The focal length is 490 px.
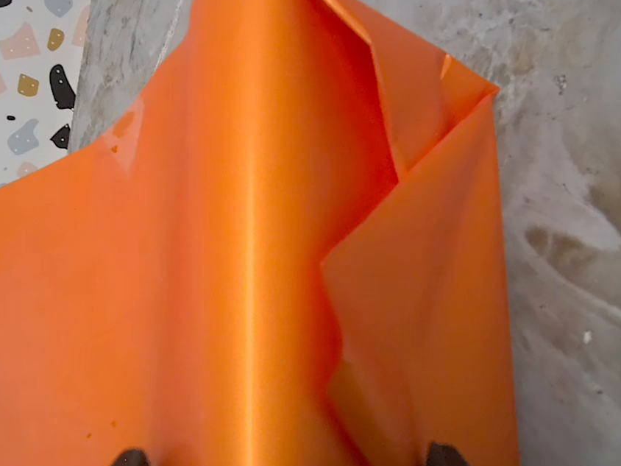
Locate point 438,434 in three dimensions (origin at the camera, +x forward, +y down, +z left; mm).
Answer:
(95, 35, -24)

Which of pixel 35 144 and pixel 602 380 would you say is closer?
pixel 602 380

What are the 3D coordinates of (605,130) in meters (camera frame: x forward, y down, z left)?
(0.119, -0.023, -0.070)

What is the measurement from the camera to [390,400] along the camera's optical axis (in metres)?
0.09

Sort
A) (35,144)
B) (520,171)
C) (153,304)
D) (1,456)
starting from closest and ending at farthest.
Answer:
1. (153,304)
2. (520,171)
3. (1,456)
4. (35,144)

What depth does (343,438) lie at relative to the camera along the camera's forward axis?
0.256 feet

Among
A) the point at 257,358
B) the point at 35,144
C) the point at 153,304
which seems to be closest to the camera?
the point at 257,358

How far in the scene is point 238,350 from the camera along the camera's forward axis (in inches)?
2.87

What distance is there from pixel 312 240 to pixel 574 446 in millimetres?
80

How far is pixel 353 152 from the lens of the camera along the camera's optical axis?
87 mm

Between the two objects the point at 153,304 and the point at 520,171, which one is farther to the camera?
the point at 520,171

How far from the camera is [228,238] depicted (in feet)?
0.25

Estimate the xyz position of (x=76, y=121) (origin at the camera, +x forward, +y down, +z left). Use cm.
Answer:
(47.1, -10.3, 23.0)

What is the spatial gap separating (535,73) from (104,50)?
0.41m

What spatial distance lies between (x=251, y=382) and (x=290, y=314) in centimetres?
1.0

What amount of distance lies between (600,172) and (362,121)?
66 millimetres

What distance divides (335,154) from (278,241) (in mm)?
18

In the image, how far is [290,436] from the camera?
7.1cm

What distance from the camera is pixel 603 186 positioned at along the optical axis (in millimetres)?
117

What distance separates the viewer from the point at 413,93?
10.0 centimetres

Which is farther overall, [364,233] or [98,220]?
[98,220]

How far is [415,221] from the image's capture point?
95 millimetres

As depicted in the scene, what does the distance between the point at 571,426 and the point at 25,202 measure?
0.17 m
